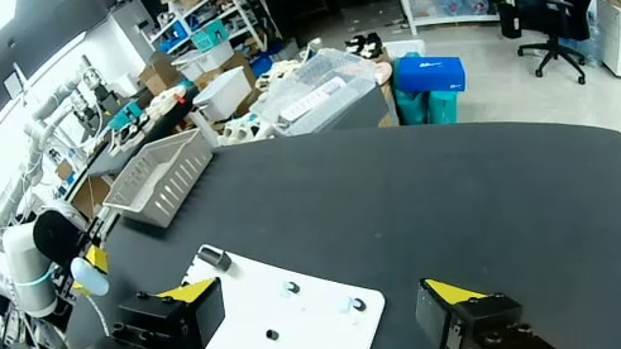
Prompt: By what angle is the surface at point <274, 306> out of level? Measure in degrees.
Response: Around 1 deg

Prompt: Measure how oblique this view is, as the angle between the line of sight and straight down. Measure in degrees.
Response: Around 52 deg

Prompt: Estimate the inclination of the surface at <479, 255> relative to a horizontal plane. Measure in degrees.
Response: Around 0 deg

